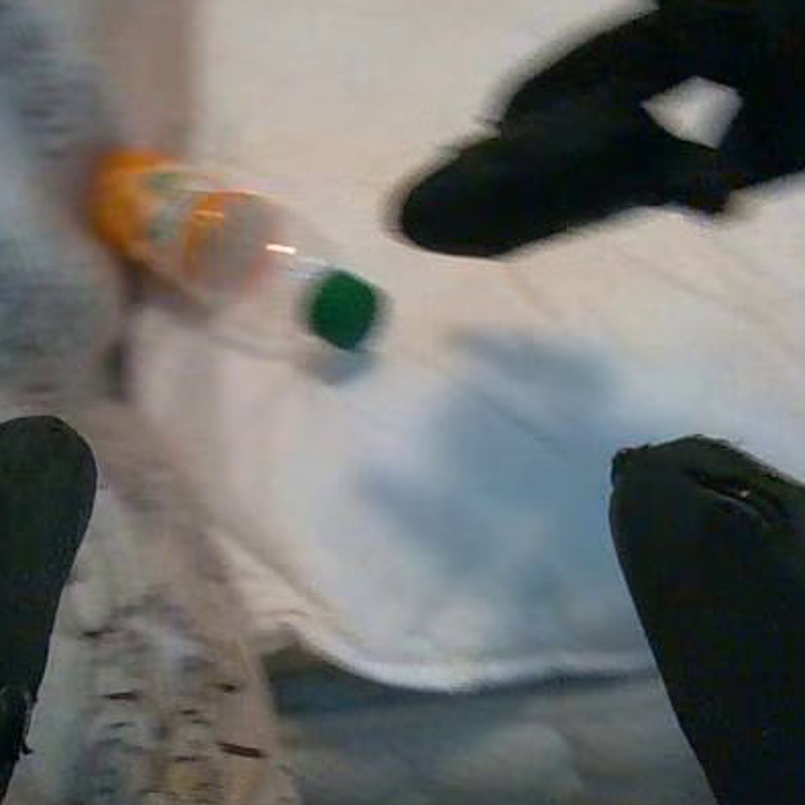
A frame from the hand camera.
What's the minimum gripper opening that fits around the green cap at pixel (343, 304) (millimeters)?
29 millimeters

Could you tell me the width of the bottle at pixel (221, 243) (millimeters)?
58 millimeters

what depth is the green cap at pixel (343, 304) at
[millimeters]
325 millimeters

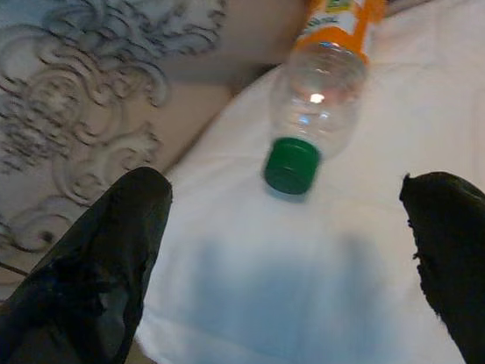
what depth is the bottle at pixel (317, 87) at
[millimeters]
200 millimeters

